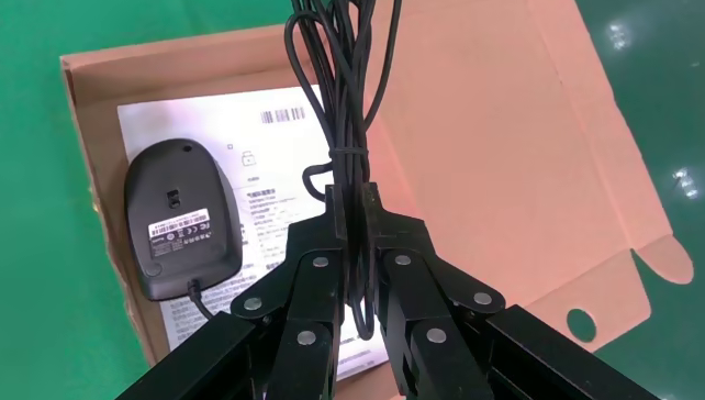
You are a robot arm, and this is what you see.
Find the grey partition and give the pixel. I can't tell, because I don't see any grey partition.
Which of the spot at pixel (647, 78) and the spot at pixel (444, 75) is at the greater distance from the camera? the spot at pixel (647, 78)
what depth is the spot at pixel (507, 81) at approximately 14.6 inches
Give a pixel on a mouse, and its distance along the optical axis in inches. (182, 217), 10.2 inches
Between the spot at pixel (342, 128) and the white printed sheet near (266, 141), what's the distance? approximately 7.9 inches
